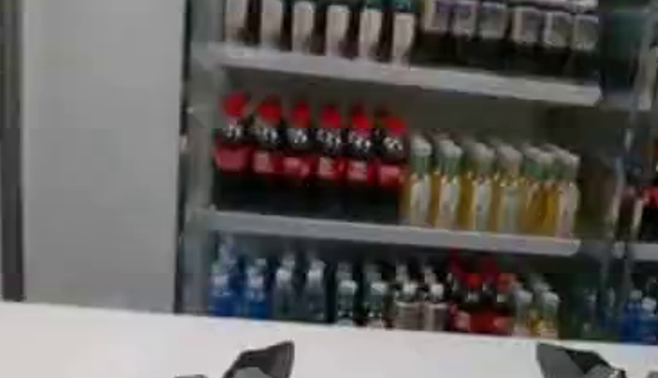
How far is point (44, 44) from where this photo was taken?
187.2 cm

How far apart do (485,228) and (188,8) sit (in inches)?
31.62

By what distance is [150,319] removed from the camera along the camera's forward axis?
64.7 centimetres

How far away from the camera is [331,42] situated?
1.336m

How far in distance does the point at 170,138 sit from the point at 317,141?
2.317 ft

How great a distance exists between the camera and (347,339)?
24.97 inches

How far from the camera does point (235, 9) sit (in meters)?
1.316

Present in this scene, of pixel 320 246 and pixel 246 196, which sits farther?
pixel 320 246

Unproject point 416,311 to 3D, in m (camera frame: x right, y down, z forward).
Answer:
(0.210, 0.291, 1.393)

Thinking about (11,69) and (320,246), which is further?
(11,69)

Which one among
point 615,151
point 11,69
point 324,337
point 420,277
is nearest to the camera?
point 324,337

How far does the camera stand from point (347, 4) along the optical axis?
133.0 centimetres

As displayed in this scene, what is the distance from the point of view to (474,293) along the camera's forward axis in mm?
1393

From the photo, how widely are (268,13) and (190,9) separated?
18.7 cm

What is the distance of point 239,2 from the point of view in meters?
1.312

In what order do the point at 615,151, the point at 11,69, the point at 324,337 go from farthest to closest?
the point at 11,69
the point at 615,151
the point at 324,337

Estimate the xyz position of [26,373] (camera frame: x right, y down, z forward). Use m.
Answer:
(-0.256, 0.158, 0.526)

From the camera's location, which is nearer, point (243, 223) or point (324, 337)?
point (324, 337)

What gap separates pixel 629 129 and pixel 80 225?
5.328ft

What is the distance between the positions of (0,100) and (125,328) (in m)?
1.531

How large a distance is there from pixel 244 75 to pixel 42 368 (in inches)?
46.76

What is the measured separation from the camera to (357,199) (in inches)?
54.93

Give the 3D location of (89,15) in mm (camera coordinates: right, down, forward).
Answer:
(-704, -513, 1853)
